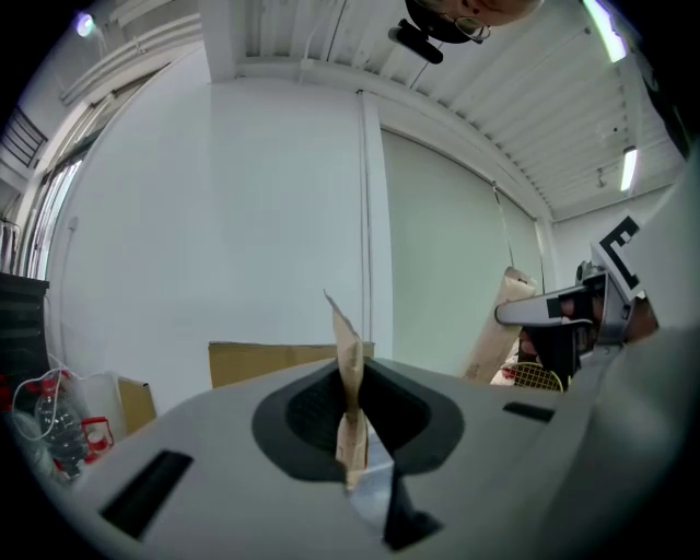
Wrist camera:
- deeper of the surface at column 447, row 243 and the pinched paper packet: The surface at column 447, row 243.
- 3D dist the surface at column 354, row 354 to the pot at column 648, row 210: Pot not visible.
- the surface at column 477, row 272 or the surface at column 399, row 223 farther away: The surface at column 477, row 272.
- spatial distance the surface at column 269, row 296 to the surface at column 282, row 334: 14.4 cm.
